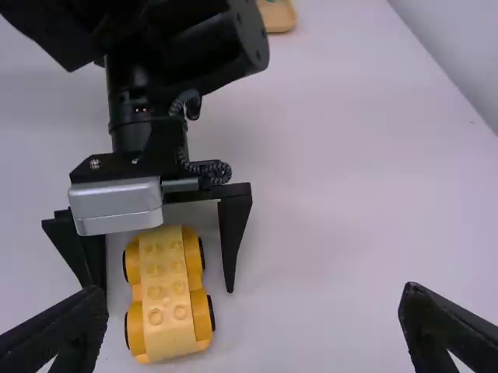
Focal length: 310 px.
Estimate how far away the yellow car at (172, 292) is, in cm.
22.3
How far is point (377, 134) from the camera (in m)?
0.365
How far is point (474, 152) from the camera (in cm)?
36.8
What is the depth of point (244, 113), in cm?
35.9
